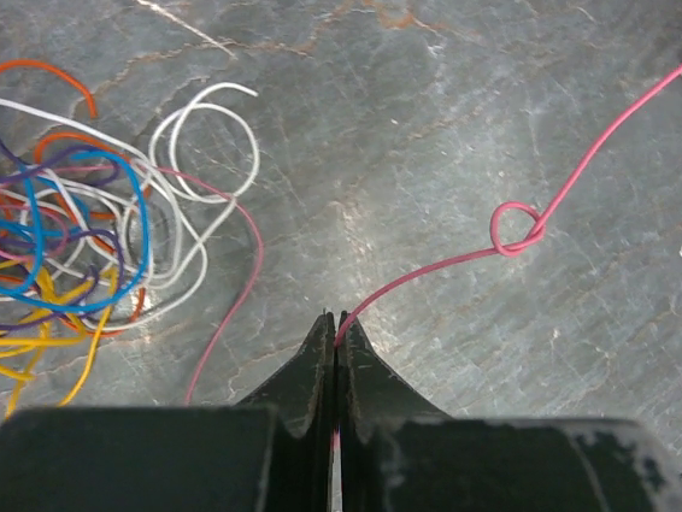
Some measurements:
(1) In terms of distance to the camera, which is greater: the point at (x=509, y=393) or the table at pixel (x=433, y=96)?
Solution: It's the point at (x=509, y=393).
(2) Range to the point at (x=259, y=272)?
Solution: I'd estimate 21.5 centimetres.
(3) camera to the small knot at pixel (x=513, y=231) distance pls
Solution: 24.7 centimetres or so.
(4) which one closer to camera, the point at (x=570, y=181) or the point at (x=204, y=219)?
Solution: The point at (x=204, y=219) is the nearer one.
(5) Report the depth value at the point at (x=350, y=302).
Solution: Roughly 22.8 centimetres.
